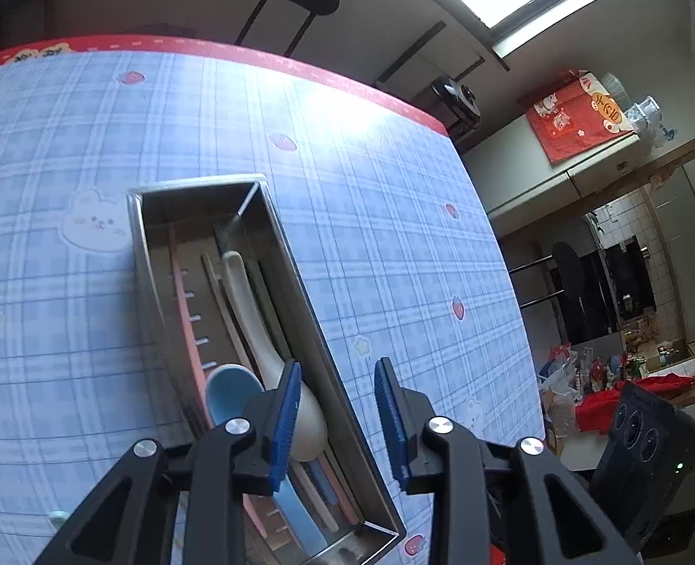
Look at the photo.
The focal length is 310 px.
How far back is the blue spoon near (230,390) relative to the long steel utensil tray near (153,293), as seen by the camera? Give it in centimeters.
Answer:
2.3
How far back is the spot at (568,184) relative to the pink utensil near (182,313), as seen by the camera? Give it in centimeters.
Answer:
113.4
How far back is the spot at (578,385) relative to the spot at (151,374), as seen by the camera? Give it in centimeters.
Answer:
173.9
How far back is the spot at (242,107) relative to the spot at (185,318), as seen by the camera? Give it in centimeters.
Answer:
8.9
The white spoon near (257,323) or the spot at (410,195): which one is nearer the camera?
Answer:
white spoon near (257,323)
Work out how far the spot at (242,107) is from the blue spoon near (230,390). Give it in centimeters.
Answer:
26.7
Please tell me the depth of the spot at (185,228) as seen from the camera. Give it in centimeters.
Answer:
19.4
